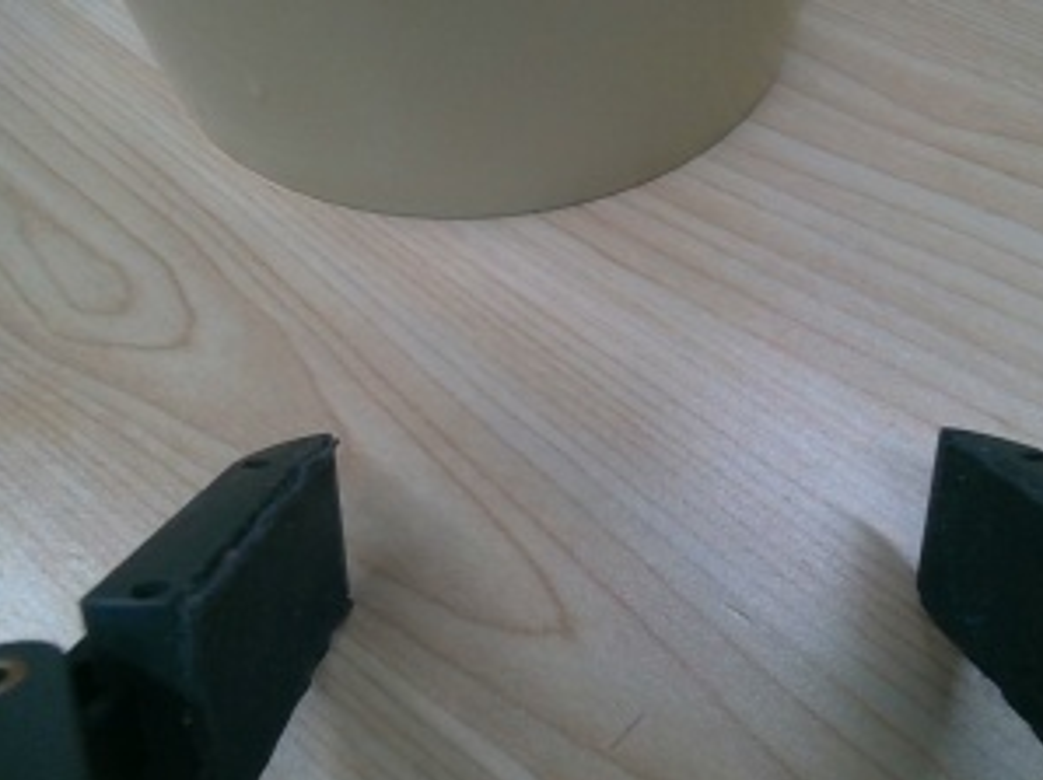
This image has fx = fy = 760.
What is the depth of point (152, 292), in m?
0.127
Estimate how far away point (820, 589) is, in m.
0.101
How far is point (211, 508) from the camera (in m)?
0.070
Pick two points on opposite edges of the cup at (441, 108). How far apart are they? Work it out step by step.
Real span ≈ 10.1 cm
Edges: (190, 108), (750, 108)
Span in pixels = 750 - 190 = 560 px
